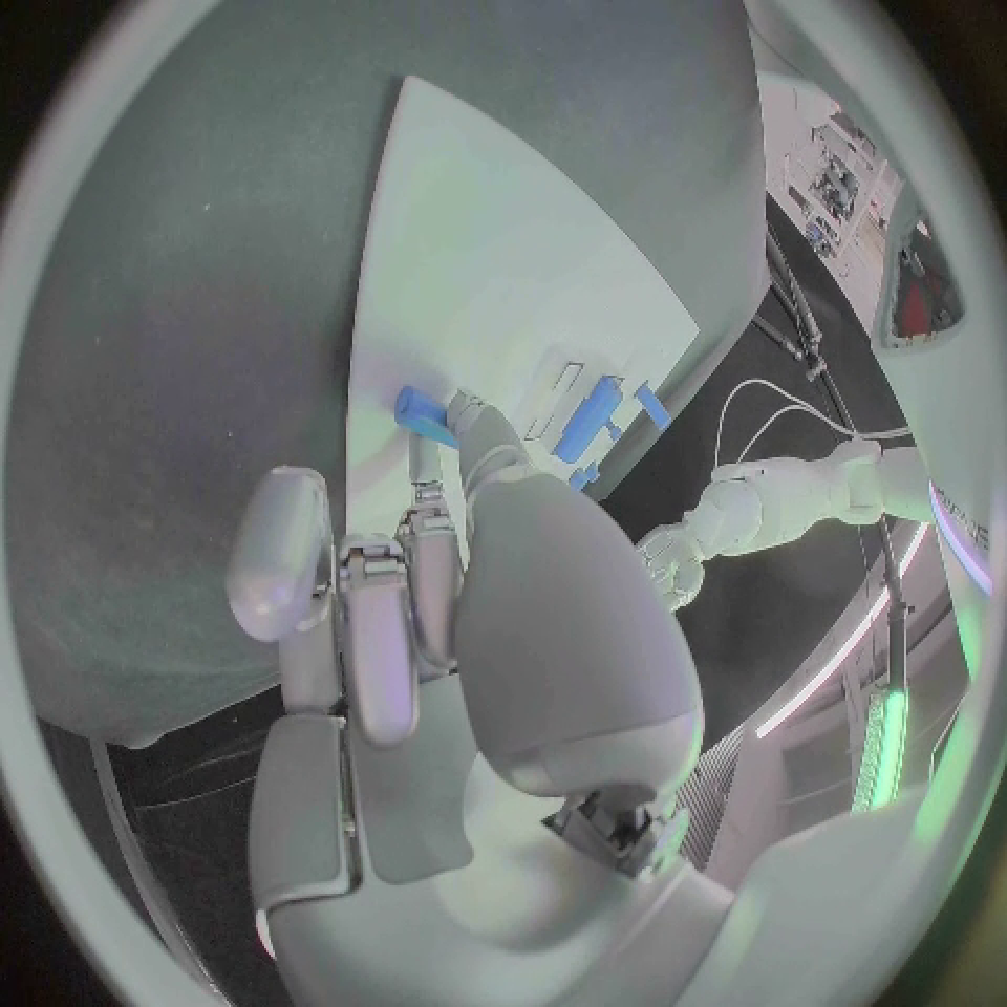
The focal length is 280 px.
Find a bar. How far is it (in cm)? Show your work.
Location: (588, 416)
Endpoints: (560, 459), (619, 380)
Apparent span = √((619 − 560)² + (459 − 380)²) = 99 px
Physical span ≈ 6.5 cm
Distance from the camera = focal length × physical span / apparent span = 280 × 6.5 / 99 = 18.4 cm
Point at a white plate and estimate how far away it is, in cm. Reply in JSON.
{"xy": [504, 233], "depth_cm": 8.7}
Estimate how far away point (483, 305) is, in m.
0.11
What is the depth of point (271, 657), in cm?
22.4
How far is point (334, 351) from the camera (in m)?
0.09
